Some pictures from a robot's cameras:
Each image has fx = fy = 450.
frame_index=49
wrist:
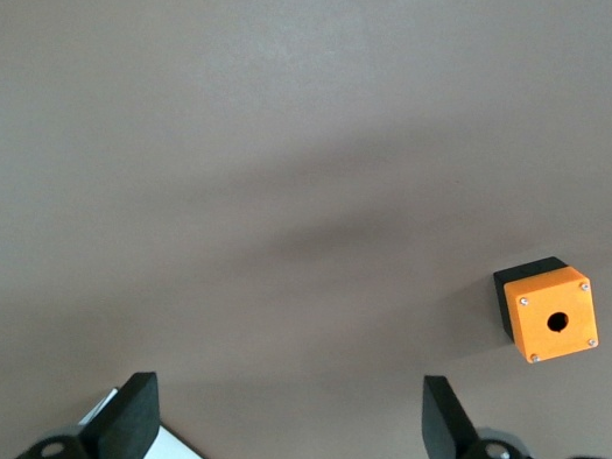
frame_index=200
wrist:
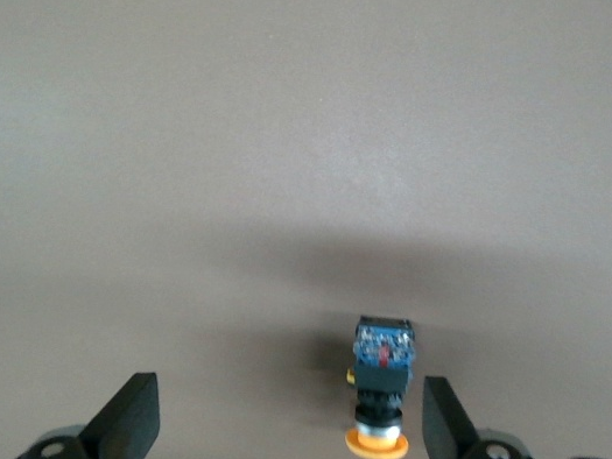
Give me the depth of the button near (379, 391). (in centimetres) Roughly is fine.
27
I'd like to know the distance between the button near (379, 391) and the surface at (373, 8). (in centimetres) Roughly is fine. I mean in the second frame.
24
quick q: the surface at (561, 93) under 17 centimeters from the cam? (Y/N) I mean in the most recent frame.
N
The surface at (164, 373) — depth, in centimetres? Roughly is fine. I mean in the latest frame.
32
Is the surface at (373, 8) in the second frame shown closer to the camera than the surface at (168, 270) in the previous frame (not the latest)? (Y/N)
Y
